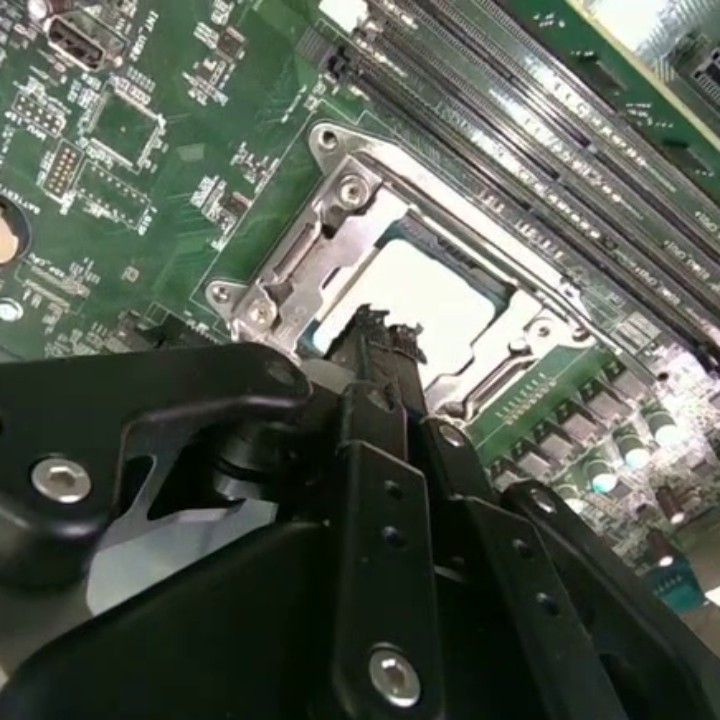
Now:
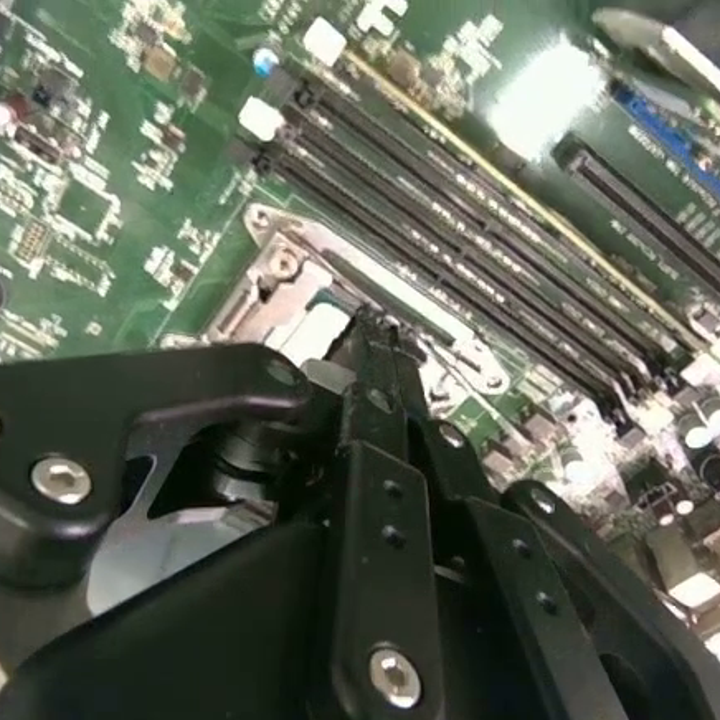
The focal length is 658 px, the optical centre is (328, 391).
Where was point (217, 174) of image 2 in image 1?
[280, 86]
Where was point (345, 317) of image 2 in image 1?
[421, 256]
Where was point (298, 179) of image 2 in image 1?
[375, 89]
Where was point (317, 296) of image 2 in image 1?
[390, 231]
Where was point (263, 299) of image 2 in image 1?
[327, 235]
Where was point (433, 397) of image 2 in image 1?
[512, 352]
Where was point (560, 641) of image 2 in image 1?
on the gripper
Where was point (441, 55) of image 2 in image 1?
out of view
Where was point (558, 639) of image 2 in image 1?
on the gripper
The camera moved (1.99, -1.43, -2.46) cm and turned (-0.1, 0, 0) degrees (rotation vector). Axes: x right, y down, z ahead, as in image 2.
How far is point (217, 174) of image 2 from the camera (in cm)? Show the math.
In image 1: (280, 86)
Lens distortion: small
With the camera's turn undone = (280, 86) rotated by (0.1, 0, 0) degrees = (280, 85)
Parallax in y = 85 - 174 = -89 px
Pixels from centre = 85 - 391 = -306 px
Depth = (focal length * move down - pixels from centre * move ahead) / parallax = (658 * (-1.43) - (-306) * (-2.46)) / (-89) = (-940.94 - 752.76) / (-89) = -1693.7 / (-89) = 19.0 cm
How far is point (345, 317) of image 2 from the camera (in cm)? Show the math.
In image 1: (421, 256)
Lens distortion: small
With the camera's turn undone = (421, 256) rotated by (0.1, 0, 0) degrees = (421, 255)
Parallax in x = 421 - 345 = 76 px
Pixels from centre = 421 - 328 = 93 px
Depth = (focal length * move right - pixels from centre * move ahead) / parallax = (658 * 1.99 - 93 * (-2.46)) / 76 = (1309.42 - (-228.78)) / 76 = 1538.2 / 76 = 20.2 cm
